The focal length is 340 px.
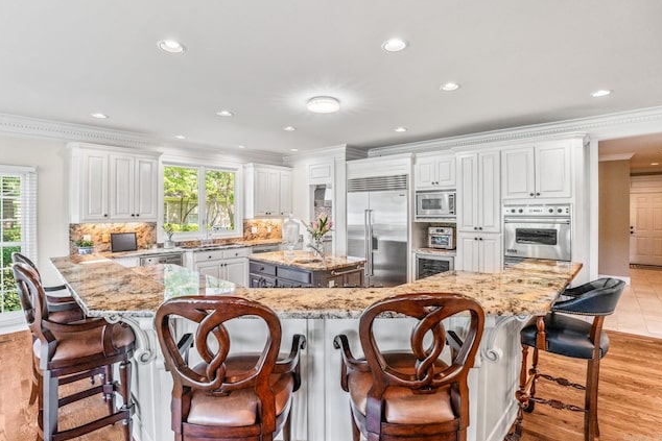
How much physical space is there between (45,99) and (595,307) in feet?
15.9

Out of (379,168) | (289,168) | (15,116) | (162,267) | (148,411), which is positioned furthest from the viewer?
(289,168)

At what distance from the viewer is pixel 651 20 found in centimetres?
203

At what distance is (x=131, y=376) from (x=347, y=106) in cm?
302

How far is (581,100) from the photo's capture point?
11.3ft

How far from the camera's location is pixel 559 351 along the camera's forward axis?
2.04 meters

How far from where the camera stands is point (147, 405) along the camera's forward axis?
1.92 meters

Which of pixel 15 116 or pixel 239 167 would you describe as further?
pixel 239 167

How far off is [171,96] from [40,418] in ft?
8.89

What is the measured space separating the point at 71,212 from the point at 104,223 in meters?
0.42

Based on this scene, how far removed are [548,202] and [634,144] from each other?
7.97 feet

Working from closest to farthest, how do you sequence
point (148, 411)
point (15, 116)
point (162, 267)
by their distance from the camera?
point (148, 411) → point (162, 267) → point (15, 116)

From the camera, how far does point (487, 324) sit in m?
1.58

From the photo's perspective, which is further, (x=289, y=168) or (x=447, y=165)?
(x=289, y=168)

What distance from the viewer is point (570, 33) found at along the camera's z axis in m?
2.17

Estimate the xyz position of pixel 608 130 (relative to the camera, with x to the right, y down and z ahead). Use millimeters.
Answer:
(3258, -1055, 4050)

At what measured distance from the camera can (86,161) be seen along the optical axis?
4407 millimetres

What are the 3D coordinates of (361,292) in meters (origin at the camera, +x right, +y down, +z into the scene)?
(0.16, 0.38, 1.83)

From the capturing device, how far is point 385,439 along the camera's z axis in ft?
4.05

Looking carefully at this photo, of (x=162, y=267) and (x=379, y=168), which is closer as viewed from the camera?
(x=162, y=267)

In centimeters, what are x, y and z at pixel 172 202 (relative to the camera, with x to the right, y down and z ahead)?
(-256, -29, 559)

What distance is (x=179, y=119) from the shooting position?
4157 millimetres

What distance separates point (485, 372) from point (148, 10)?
271 cm
